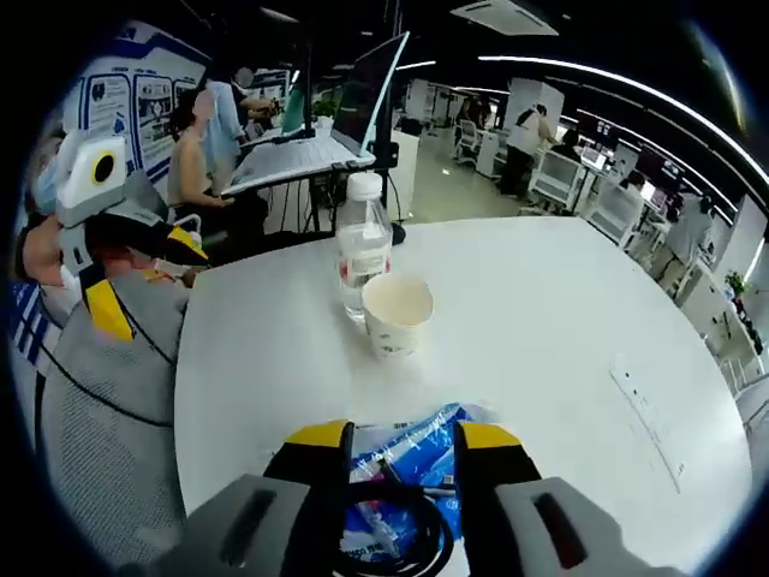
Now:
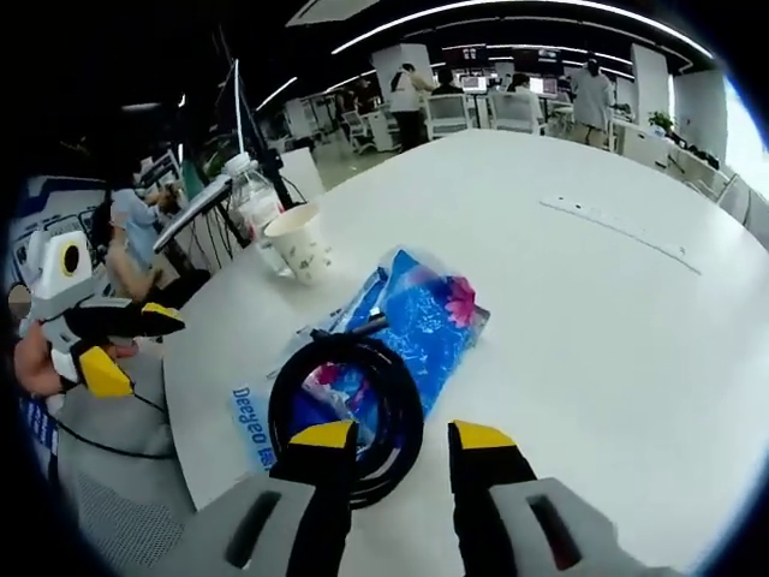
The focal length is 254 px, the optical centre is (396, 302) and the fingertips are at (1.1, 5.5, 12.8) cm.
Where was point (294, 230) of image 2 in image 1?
[400, 326]
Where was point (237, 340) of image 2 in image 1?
[277, 372]
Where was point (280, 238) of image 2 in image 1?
[379, 323]
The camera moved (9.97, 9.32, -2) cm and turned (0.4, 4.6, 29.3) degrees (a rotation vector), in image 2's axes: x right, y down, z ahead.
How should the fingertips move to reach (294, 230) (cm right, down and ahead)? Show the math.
In image 1: (400, 326)
Lens distortion: too large to triangulate
Estimated depth ~ 23.5 cm
Right of the camera ~ -10.2 cm
Down from the camera ~ -7.3 cm
From the fingertips = (right, down, depth) - fingertips = (-10.2, -7.3, 23.5) - (1.1, 5.5, 12.8) = (-11.3, -12.8, 10.7) cm
Would the fingertips close on that exact spot? no
